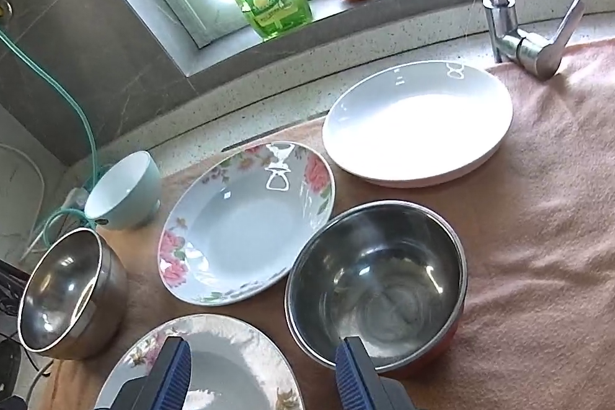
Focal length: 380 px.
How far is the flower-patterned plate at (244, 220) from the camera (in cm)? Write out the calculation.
Real size ≈ 17.6 cm
Opposite edges: (181, 300), (304, 146)
Size in the image = √((304 - 181)² + (300 - 146)²) = 197 px
Depth = focal length × real size / size in the image = 380 × 17.6 / 197 = 33.9 cm
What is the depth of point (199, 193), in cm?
39.4
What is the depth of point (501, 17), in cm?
28.6
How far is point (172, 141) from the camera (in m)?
0.64
